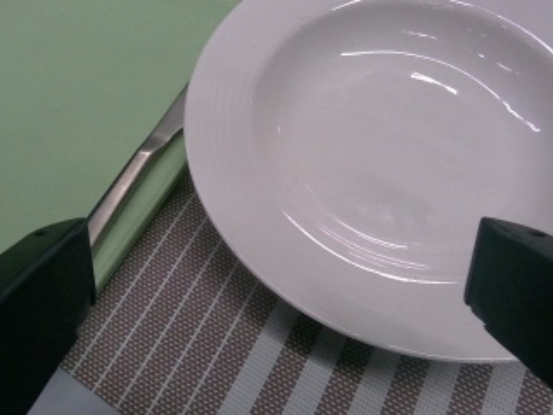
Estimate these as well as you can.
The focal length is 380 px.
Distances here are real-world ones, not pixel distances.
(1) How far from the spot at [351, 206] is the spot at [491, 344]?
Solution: Close to 7.7 cm.
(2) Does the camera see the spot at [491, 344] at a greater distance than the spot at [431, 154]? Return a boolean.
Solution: false
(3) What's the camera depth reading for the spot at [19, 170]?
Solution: Approximately 19.4 cm.
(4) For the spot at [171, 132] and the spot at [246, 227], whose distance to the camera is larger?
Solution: I'd go with the spot at [171, 132].
